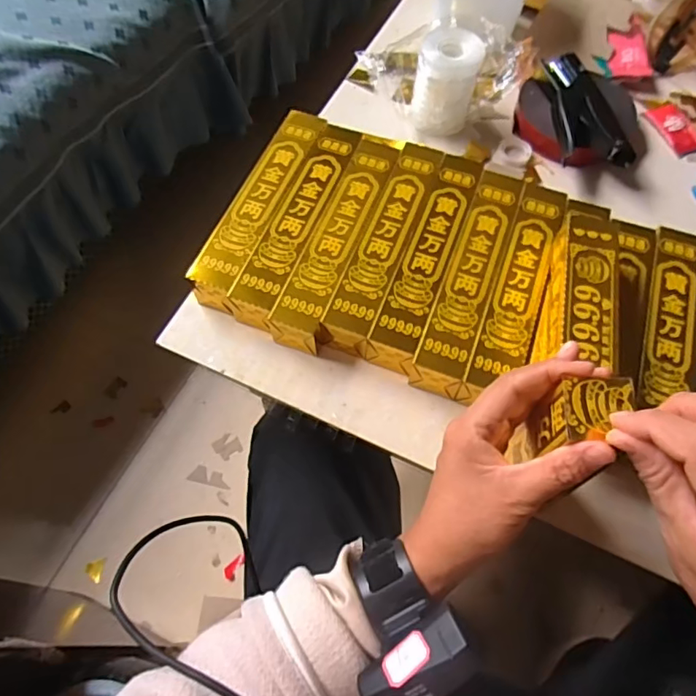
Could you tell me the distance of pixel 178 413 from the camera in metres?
1.002

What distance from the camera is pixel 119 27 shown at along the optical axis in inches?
33.72

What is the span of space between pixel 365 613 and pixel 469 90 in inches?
20.42

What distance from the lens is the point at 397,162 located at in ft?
1.741

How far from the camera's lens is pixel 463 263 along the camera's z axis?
477 mm

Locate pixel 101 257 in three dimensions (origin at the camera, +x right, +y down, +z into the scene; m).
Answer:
(-0.478, -0.174, 1.017)

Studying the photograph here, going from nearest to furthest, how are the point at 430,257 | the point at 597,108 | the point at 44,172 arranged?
the point at 430,257 → the point at 597,108 → the point at 44,172

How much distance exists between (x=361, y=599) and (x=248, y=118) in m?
1.058

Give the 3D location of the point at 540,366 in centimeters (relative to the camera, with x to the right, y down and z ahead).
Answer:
(11.7, 1.1, 31.7)

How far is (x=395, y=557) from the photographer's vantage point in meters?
0.325

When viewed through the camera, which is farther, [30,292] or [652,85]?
[30,292]

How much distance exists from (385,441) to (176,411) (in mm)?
662

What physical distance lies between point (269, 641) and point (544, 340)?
0.303 m

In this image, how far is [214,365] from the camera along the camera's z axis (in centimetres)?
47.8

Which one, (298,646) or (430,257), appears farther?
(430,257)

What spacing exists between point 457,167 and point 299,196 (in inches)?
6.38

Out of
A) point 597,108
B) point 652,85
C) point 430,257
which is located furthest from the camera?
point 652,85

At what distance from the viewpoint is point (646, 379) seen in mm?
431

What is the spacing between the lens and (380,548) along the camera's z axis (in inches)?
13.24

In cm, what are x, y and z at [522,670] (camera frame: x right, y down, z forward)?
(28.5, 53.0, 86.2)

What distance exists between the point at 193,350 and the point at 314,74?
42.49 inches

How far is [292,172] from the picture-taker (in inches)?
20.63

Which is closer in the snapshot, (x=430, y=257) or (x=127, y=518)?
(x=430, y=257)
